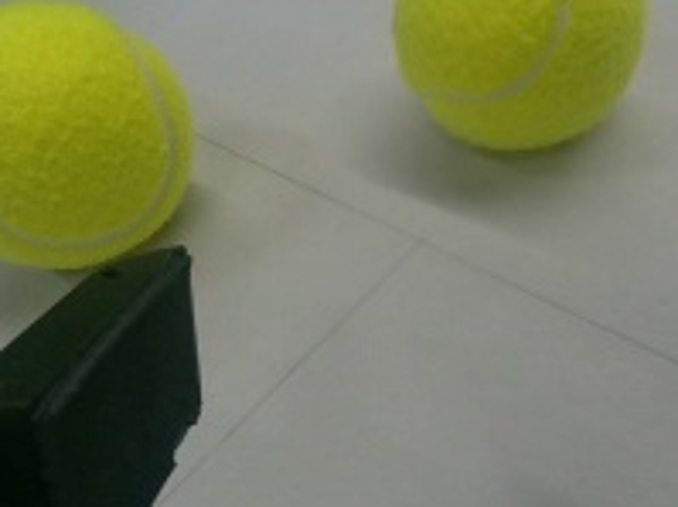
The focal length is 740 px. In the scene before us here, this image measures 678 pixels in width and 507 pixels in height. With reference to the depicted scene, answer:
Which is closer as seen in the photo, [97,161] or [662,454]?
[662,454]

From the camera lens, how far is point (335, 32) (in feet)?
0.905

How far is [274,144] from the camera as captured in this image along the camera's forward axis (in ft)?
0.773

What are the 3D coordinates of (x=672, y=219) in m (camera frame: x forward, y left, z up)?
(0.181, -0.086, 0.009)

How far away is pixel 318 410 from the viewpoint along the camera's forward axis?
0.165 meters

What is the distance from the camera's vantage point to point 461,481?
0.480ft

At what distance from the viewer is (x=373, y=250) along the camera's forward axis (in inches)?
7.69

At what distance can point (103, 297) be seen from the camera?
8.6cm

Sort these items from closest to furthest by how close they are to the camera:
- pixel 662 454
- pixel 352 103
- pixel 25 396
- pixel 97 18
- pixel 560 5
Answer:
pixel 25 396 → pixel 662 454 → pixel 560 5 → pixel 97 18 → pixel 352 103

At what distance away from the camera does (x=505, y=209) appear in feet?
0.643

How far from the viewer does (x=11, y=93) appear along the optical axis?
170 mm

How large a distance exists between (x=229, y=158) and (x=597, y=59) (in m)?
0.115

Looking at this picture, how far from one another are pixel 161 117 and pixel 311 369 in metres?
0.071

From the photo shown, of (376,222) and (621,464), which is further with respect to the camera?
(376,222)

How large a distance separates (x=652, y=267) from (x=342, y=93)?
12.0 centimetres

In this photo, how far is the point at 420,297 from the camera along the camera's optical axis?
18.1 centimetres

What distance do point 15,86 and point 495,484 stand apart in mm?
133

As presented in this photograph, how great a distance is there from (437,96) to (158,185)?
7.3 cm

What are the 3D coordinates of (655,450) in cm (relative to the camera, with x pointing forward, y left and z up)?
(14.1, -6.3, -3.9)

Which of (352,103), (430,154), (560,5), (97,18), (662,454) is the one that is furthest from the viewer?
(352,103)

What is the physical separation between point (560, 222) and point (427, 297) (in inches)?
1.62

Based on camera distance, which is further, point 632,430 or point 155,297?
point 632,430

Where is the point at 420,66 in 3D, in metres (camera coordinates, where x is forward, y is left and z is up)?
(0.186, -0.021, 0.047)
